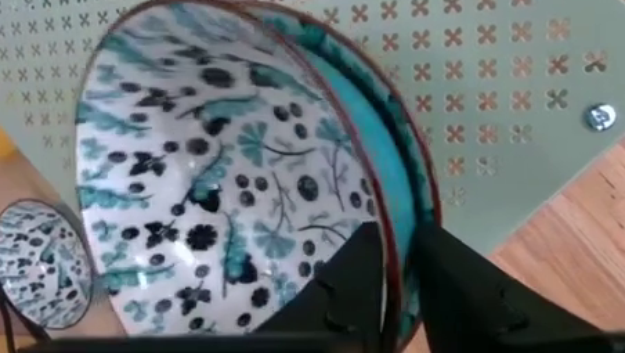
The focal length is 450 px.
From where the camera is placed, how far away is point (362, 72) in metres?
0.107

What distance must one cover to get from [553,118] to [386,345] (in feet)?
0.313

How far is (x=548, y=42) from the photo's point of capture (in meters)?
0.135

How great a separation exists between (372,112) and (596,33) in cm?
8.3

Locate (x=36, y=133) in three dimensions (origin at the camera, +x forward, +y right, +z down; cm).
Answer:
(24.3, -13.9, -2.2)

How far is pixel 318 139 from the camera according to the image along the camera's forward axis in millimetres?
146

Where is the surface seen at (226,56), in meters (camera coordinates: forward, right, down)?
(0.139, -0.026, -0.036)

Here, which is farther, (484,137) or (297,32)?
(484,137)

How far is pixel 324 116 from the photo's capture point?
144mm

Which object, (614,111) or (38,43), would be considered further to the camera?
(38,43)

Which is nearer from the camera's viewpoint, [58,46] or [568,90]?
[568,90]

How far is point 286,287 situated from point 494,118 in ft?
0.294

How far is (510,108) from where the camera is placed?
0.144m

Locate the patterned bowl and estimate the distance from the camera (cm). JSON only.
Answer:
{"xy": [220, 190], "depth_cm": 16.2}

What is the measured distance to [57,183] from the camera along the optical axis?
0.794 feet

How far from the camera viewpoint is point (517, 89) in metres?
0.142

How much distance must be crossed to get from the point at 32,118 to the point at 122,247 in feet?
0.423

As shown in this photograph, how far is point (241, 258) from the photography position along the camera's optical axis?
0.521 feet
